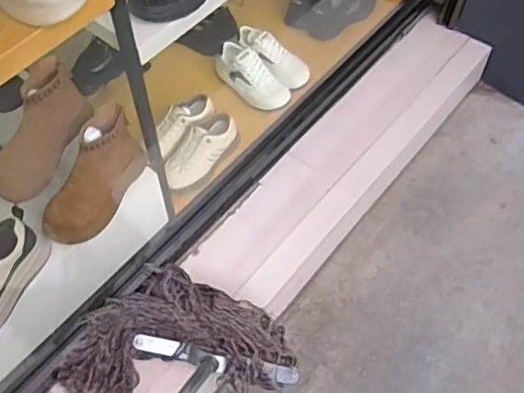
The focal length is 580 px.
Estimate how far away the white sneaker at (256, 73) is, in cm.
142.5
